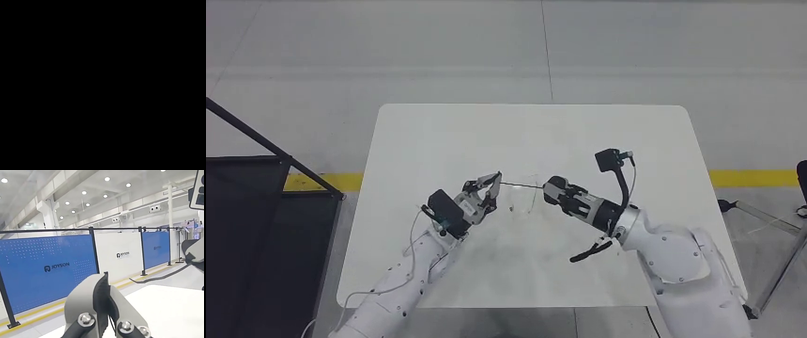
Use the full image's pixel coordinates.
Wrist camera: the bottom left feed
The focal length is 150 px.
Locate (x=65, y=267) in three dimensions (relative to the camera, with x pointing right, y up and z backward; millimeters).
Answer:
(-583, -216, -2402)

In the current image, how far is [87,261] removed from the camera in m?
2.69

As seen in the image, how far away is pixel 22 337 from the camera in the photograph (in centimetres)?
153.5

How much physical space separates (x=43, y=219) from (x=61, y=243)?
418.0 cm

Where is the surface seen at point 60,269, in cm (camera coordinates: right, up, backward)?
(-64.6, -23.6, -235.2)

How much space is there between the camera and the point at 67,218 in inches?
257.83

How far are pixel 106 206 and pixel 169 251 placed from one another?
9.956 feet

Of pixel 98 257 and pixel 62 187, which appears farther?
pixel 62 187

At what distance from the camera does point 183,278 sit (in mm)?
2929

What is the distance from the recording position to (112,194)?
6.04 m

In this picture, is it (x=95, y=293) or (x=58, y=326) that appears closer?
(x=95, y=293)

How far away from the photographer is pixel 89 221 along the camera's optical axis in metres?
6.28

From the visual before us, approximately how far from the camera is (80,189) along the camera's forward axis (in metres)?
5.91

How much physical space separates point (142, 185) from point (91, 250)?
12.709 ft

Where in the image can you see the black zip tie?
(152, 279)

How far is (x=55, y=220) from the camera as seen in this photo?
6.08m

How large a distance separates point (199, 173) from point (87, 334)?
25.8 centimetres

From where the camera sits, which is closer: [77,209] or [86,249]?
[86,249]
